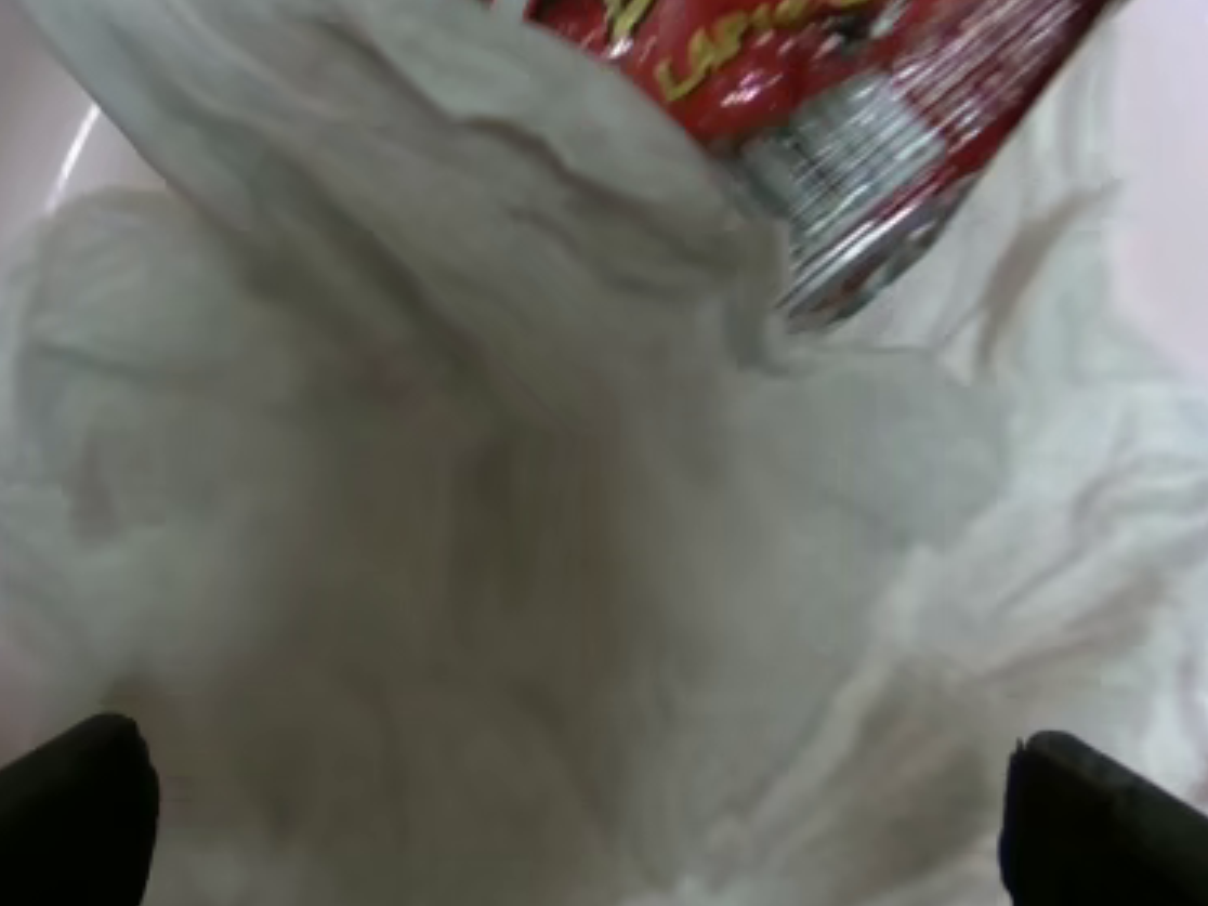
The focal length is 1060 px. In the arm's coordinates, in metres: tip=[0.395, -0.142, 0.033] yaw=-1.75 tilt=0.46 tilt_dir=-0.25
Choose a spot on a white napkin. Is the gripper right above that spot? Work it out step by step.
White napkin: at (586, 595)
Spot straight below the gripper: (567, 687)
Gap right in the picture ≈ 0.002 m
Gap up in the picture ≈ 0.012 m
Picture right, in the arm's axes = (cos(yaw), sin(yaw)) = (cos(-1.75), sin(-1.75)) = (-0.178, -0.984)
Picture up, in the arm's axes = (-sin(yaw), cos(yaw)) = (0.984, -0.178)
Move = gap right * picture right + gap up * picture up = 0.002 * (-0.178, -0.984) + 0.012 * (0.984, -0.178) = (0.011, -0.004) m
Goal = tip + move = (0.395, -0.142) + (0.011, -0.004) = (0.406, -0.146) m
Distance to move = sqrt(0.011^2 + (-0.004)^2) = 0.012 m
Lined up (within 0.02 m)? 0.012 < 0.02, so yes
